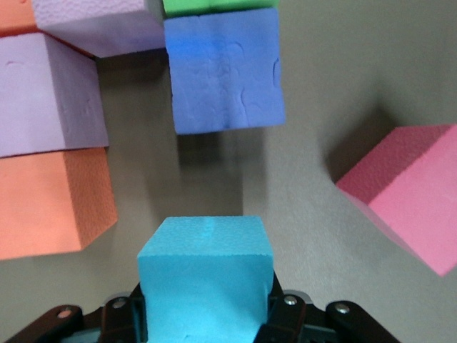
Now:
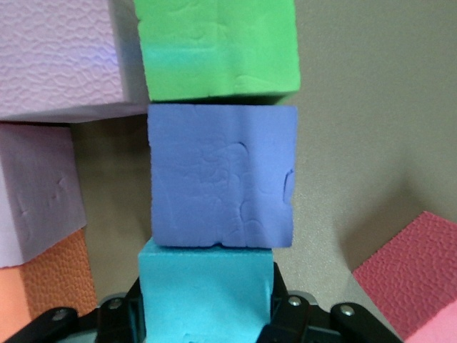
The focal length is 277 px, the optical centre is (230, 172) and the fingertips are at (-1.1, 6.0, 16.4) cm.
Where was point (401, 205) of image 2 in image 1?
[376, 123]
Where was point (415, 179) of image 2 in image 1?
[387, 99]
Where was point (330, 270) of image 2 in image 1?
[316, 182]
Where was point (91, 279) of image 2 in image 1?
[112, 193]
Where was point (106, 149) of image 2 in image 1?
[124, 80]
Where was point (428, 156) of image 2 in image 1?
[397, 79]
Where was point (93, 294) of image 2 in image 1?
[113, 206]
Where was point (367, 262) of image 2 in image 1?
[348, 174]
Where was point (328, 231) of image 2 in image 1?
[314, 148]
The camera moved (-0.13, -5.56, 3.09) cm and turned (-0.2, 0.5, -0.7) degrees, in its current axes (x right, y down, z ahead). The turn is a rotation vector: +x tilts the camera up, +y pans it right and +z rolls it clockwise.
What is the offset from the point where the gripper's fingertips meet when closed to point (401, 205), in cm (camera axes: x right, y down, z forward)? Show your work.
Match in image 1: (376, 123)
Lens distortion: small
Corrected for the turn = (376, 123) rotated by (0.2, -0.5, 0.7) degrees = (374, 124)
Disparity in y = 124 - 205 = -81 px
Pixels from centre = 124 - 172 = -48 px
Depth = (focal length * move down - pixels from centre * move ahead) / disparity = (277 * (-5.56) - (-48) * 3.09) / (-81) = (-1540.12 - (-148.32)) / (-81) = -1391.8 / (-81) = 17.2 cm
Right of the camera ~ 10.8 cm
Down from the camera ~ 2.1 cm
From the fingertips = (right, down, depth) - fingertips = (10.8, 2.1, 17.2) - (-1.1, 6.0, 16.4) = (11.9, -3.9, 0.8) cm
Between the fingers? no
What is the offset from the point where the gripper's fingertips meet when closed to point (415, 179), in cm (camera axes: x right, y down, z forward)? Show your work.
Match in image 1: (387, 99)
Lens distortion: small
Corrected for the turn = (387, 99) rotated by (0.2, -0.5, 0.7) degrees = (385, 100)
Disparity in y = 100 - 179 = -79 px
Pixels from centre = 100 - 172 = -72 px
Depth = (focal length * move down - pixels from centre * move ahead) / disparity = (277 * (-5.56) - (-72) * 3.09) / (-79) = (-1540.12 - (-222.48)) / (-79) = -1317.64 / (-79) = 16.7 cm
Right of the camera = (x - centre x) * depth / focal length = (415 - 230) * 16.7 / 277 = 11.2 cm
Down from the camera = (y - centre y) * depth / focal length = (179 - 172) * 16.7 / 277 = 0.4 cm
From the fingertips = (right, down, depth) - fingertips = (11.2, 0.4, 16.7) - (-1.1, 6.0, 16.4) = (12.3, -5.6, 0.3) cm
Between the fingers? no
